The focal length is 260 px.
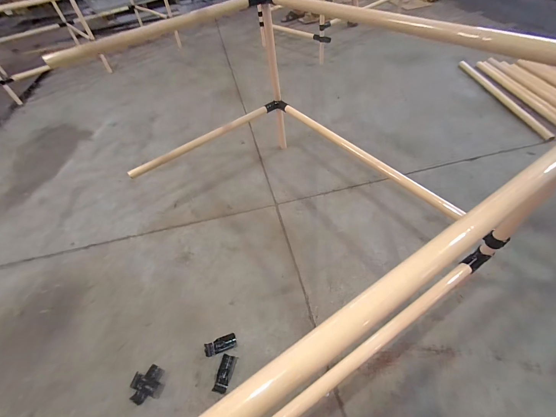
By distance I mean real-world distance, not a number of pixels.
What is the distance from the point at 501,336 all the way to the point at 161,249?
3.320ft

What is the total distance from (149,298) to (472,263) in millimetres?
868

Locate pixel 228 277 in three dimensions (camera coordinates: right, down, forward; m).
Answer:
(-0.154, 0.216, 0.799)

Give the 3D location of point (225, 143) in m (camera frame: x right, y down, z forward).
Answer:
(-0.258, -0.322, 1.271)

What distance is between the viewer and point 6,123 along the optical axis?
1742 mm

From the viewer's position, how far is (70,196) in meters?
1.130

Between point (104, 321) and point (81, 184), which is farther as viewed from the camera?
point (81, 184)

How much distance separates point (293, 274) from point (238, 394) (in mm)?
586

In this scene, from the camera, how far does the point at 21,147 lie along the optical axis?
4.669ft

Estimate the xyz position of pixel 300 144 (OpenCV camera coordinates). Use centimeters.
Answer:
(11.0, -31.0, 123.9)

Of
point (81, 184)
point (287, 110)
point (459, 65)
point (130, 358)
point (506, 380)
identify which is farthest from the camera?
point (459, 65)

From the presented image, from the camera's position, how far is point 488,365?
600 mm

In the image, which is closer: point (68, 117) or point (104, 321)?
point (104, 321)

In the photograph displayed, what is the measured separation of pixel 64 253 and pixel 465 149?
163.0cm

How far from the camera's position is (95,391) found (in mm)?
643

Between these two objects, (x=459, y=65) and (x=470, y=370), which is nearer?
(x=470, y=370)

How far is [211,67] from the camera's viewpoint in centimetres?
209.5

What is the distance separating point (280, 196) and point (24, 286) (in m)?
0.929

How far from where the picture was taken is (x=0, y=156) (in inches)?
54.16

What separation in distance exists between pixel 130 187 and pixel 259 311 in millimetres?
822

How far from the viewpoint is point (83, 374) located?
26.51 inches

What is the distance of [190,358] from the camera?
0.663 m

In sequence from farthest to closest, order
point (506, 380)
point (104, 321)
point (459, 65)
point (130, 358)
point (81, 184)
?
point (459, 65) > point (81, 184) > point (104, 321) > point (130, 358) > point (506, 380)
